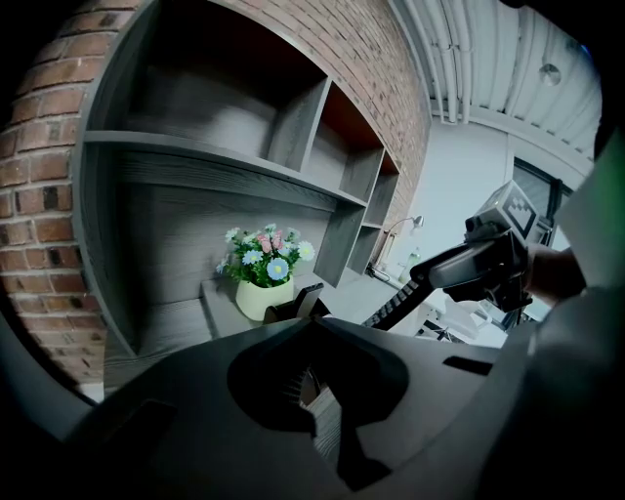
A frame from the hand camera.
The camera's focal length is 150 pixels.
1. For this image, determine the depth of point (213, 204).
About 27.6 centimetres.
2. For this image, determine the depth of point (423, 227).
About 163.8 centimetres.
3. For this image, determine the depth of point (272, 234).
About 25.3 centimetres.
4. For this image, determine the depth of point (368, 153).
About 44.5 centimetres.
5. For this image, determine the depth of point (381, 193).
About 66.7 centimetres.
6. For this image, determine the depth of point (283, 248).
About 28.0 centimetres.
